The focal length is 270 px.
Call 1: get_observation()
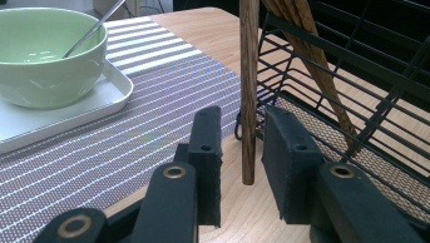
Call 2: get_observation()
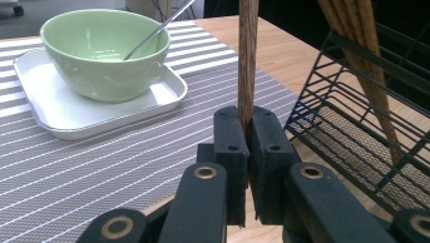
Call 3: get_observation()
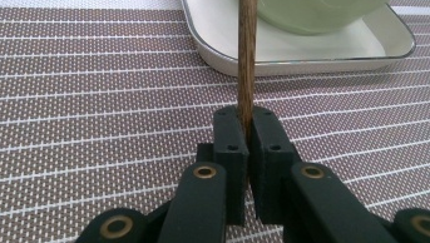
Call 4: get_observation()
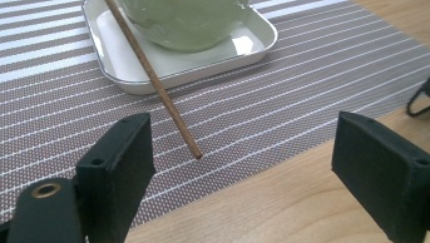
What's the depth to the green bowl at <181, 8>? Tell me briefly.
183 mm from the camera.

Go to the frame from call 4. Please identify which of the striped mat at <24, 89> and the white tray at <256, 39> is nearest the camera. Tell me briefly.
That's the striped mat.

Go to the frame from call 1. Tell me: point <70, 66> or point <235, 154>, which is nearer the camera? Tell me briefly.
It's point <70, 66>.

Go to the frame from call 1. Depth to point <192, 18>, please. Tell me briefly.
Depth: 512 mm.

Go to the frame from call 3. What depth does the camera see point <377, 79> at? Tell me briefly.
Estimated at 176 mm.

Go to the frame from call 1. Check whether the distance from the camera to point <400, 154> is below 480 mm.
yes

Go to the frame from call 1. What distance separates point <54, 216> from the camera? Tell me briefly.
189 mm from the camera.

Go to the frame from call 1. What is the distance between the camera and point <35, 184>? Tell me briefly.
Its depth is about 205 mm.

